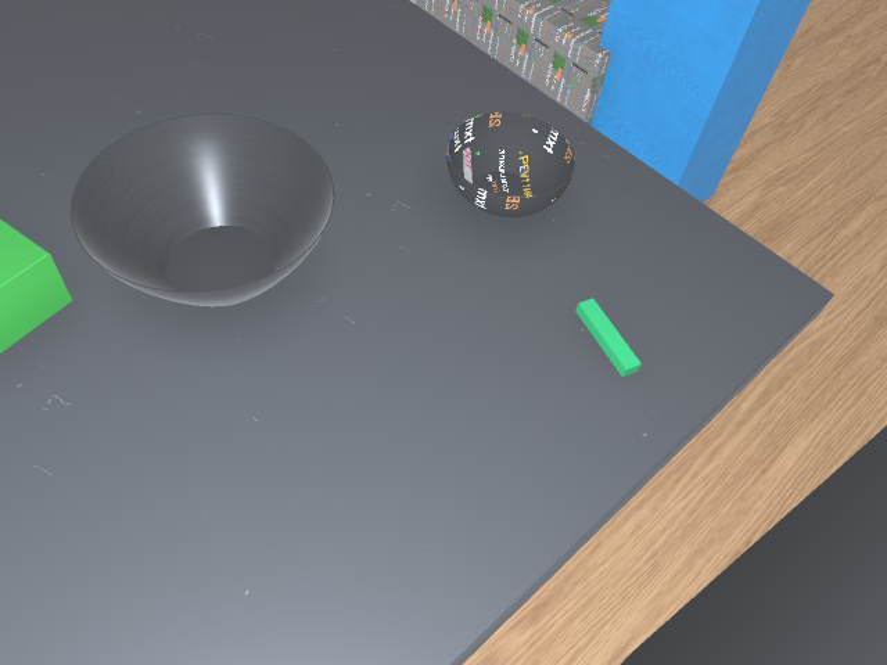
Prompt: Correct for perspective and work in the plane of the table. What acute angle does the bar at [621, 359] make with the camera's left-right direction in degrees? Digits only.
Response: 64

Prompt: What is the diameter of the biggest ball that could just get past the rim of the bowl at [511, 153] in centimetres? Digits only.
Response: 10

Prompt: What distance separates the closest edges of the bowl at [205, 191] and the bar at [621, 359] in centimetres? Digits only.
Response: 19

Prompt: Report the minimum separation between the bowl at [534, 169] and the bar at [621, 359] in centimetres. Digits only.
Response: 8

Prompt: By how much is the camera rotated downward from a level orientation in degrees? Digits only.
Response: 53

